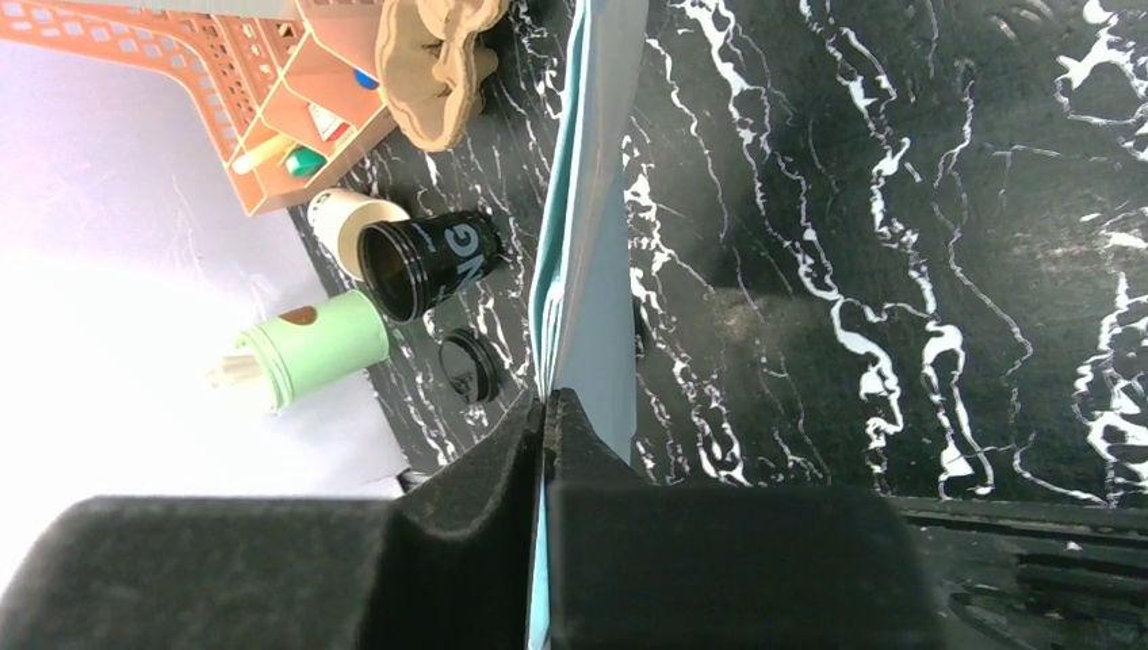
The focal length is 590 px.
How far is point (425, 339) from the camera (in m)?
0.708
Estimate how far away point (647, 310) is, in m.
0.453
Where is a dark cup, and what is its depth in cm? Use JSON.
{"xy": [428, 256], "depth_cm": 47.6}
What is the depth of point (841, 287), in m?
0.343
